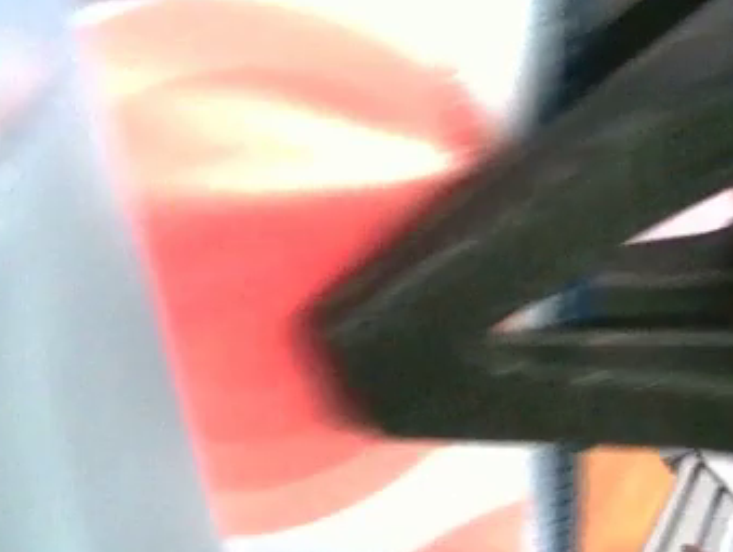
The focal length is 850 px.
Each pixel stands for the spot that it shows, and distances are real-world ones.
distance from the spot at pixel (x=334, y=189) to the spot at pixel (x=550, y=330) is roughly 3 cm
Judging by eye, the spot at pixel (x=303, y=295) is 8 cm from the camera.
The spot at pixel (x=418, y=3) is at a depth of 7 cm.
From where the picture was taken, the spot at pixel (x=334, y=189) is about 8 cm away.
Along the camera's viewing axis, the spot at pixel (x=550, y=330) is 9 cm out.
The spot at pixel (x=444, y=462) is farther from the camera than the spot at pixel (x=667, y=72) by 2 cm.
